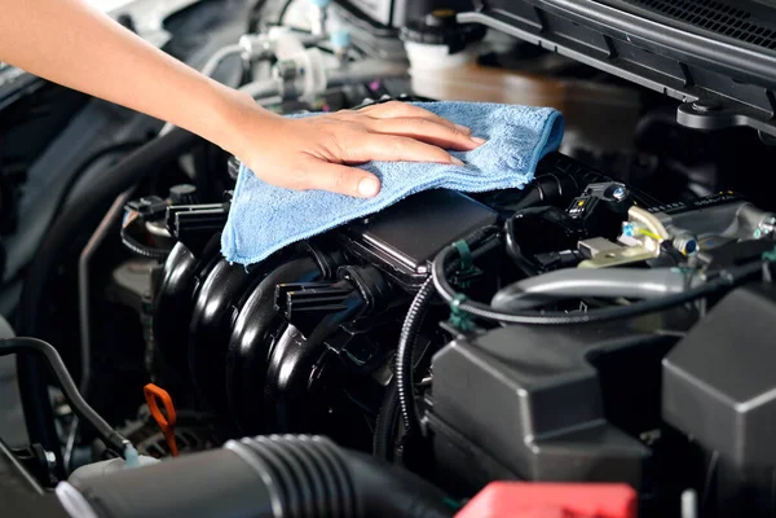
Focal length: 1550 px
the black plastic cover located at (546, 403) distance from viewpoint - 1081 mm.
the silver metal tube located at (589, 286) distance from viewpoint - 1151 mm.
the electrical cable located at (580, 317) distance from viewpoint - 1127 mm.
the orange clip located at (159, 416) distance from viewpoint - 1476 mm.
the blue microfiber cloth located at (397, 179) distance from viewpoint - 1401 mm.
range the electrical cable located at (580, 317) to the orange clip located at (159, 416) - 509 mm.
